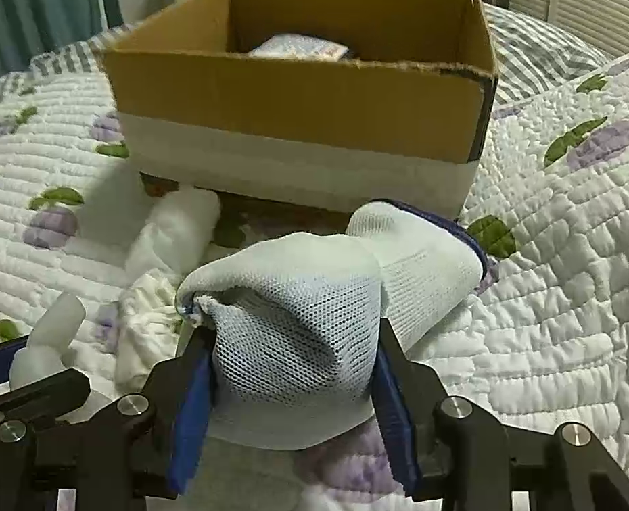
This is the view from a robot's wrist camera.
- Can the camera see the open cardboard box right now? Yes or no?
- yes
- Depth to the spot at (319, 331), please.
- 9.9 centimeters
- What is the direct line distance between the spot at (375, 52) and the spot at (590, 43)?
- 220.7 centimeters
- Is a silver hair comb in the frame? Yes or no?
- no
